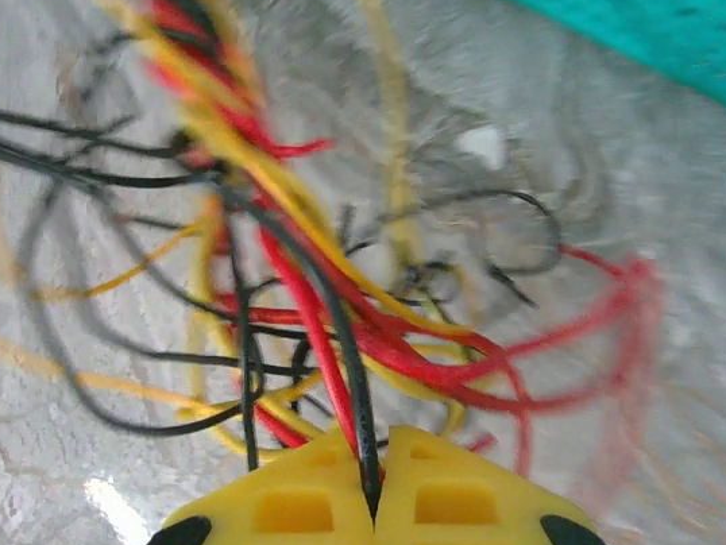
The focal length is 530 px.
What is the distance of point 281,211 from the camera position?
0.09 m

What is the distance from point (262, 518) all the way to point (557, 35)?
0.24 metres

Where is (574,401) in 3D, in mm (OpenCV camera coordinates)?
(73, 45, 182)

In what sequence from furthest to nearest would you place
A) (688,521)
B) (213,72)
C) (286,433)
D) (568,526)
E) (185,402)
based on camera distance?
(185,402), (688,521), (286,433), (213,72), (568,526)

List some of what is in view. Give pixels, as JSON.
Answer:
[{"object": "cables", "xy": [273, 244]}]

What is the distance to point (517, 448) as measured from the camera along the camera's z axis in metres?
0.18

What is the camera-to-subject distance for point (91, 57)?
268 millimetres

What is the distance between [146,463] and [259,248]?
0.09m

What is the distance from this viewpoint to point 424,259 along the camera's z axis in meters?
0.21

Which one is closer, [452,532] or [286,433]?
[452,532]

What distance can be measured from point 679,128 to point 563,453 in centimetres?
13.8

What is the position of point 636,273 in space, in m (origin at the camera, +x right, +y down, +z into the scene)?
(0.101, 0.000, 0.194)

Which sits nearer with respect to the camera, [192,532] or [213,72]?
[192,532]

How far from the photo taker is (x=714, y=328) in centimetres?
18.3

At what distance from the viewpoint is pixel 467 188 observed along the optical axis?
0.21 meters

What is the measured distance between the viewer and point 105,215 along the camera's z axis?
0.771 feet

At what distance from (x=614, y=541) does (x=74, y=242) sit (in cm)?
23.9

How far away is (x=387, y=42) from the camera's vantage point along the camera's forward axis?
0.24 m
